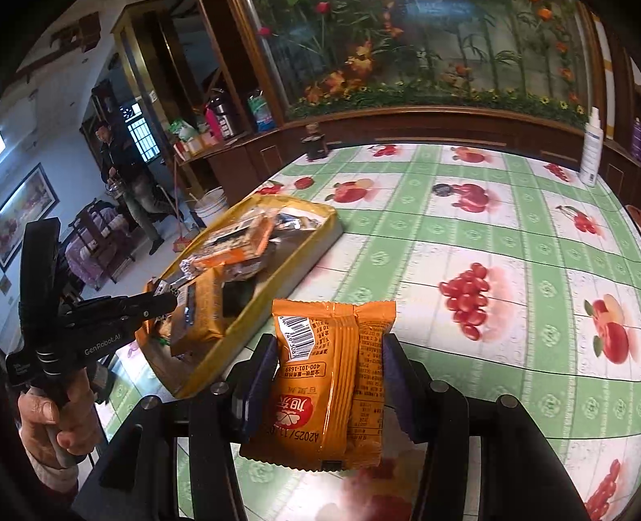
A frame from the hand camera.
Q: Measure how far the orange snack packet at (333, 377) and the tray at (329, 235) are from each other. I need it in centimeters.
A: Estimated: 23.1 cm.
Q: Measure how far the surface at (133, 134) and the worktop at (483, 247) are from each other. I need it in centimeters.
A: Estimated: 560.9 cm.
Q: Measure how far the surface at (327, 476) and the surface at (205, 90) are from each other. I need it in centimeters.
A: Estimated: 252.2 cm.
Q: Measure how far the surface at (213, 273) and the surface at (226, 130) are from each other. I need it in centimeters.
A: Estimated: 179.8 cm.
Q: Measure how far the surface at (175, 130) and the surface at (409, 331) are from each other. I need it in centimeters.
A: Estimated: 214.7 cm.
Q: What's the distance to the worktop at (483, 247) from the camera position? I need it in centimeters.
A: The worktop at (483, 247) sits about 25.1 cm away.
